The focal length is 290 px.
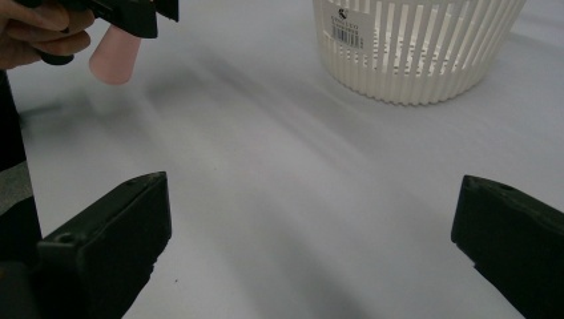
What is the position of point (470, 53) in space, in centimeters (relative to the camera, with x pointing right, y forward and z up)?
(12.7, 19.3, 7.1)

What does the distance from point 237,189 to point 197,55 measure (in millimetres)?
204

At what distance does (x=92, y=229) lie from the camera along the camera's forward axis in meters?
0.06

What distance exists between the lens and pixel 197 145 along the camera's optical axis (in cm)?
24.6

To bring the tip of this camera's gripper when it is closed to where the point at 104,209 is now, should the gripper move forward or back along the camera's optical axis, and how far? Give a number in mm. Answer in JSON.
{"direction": "back", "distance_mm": 46}

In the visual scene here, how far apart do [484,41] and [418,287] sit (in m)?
0.16

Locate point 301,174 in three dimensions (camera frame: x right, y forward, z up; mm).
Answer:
(14, 208, -11)

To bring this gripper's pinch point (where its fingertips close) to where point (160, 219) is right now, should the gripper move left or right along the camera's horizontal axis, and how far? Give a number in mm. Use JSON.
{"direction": "left", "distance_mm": 42}

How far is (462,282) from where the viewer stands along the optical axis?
149mm

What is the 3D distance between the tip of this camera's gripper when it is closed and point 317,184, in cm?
9.0

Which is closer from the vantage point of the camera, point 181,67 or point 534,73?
point 534,73

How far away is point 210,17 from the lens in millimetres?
391

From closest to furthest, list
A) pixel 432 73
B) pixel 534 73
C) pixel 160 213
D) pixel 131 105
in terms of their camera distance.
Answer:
1. pixel 160 213
2. pixel 432 73
3. pixel 534 73
4. pixel 131 105

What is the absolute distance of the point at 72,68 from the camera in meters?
0.38

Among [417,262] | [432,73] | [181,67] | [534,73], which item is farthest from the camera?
[181,67]

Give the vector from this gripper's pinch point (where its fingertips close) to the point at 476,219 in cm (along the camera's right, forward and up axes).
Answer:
(4.7, -3.1, -1.1)

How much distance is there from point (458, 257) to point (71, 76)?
448 millimetres

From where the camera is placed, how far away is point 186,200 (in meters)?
0.21

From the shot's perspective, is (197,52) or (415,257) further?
(197,52)

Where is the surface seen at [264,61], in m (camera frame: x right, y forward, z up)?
(-0.018, 0.303, 0.102)

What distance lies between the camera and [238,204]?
202mm

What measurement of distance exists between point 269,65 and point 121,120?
0.16 metres

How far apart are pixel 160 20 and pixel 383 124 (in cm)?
36.7

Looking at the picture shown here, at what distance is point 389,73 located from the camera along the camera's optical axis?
21.1 cm

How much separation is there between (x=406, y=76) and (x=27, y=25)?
268 mm

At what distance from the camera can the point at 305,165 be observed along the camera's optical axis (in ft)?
0.69

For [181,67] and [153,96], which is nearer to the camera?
[153,96]
